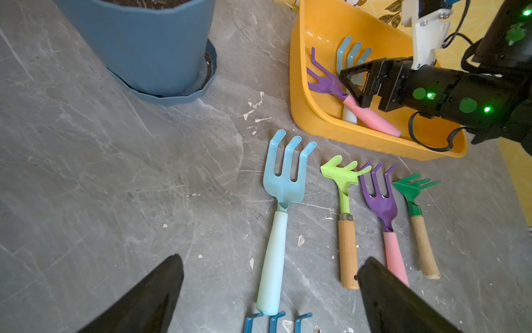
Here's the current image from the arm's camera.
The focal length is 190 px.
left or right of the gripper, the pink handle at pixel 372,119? Right, that's it.
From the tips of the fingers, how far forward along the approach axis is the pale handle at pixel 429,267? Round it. Estimated 12 centimetres.
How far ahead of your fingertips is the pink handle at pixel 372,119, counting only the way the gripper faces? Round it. Something like 23 centimetres.
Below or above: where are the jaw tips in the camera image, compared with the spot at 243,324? In the camera image, the jaw tips are above the spot at 243,324.
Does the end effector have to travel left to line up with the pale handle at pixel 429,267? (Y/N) N
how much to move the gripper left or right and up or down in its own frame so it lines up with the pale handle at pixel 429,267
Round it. The gripper should go 25 centimetres to the right and 18 centimetres down.
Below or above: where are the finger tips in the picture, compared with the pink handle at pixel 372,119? The finger tips appear below the pink handle at pixel 372,119 in the picture.
